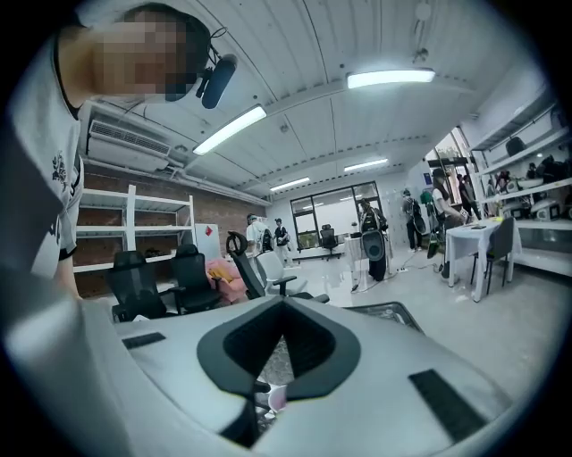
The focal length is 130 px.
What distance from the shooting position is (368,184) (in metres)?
3.541

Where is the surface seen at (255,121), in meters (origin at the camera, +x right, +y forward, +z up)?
(-0.329, 1.210, 1.132)

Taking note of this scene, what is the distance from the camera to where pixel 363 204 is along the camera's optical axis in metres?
1.966

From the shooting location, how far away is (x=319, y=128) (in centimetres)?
183.4

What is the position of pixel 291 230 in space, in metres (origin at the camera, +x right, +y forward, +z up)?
(0.180, 4.097, -0.104)

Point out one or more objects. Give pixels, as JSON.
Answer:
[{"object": "cup", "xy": [273, 398]}]

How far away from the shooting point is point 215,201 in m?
2.843

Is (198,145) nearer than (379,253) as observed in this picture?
Yes

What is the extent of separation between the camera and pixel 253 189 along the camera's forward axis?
11.698 feet

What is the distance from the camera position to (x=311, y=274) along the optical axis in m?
2.725

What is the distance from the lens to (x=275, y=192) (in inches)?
158.69

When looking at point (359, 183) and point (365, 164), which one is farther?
point (359, 183)

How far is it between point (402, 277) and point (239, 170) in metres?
3.606

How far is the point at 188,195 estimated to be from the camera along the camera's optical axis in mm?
2224

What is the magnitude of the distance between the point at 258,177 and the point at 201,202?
1.460 meters

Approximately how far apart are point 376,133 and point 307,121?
1.431 metres

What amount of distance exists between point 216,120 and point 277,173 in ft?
6.065

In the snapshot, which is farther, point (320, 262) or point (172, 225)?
point (320, 262)
